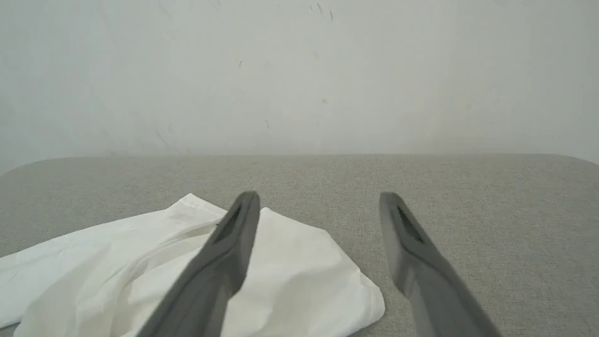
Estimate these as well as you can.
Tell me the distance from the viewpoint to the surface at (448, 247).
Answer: It's 12.3 inches away.
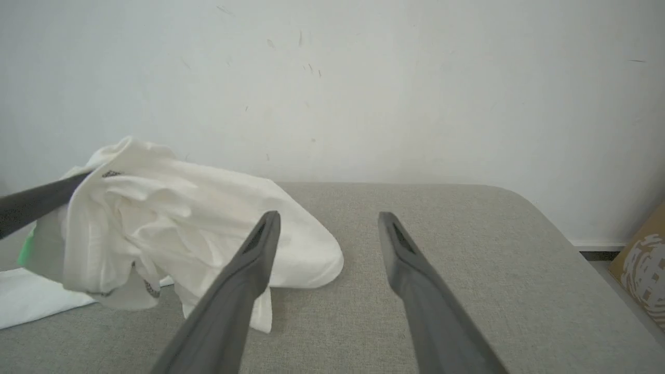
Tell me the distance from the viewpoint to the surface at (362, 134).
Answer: It's 23.8 inches away.
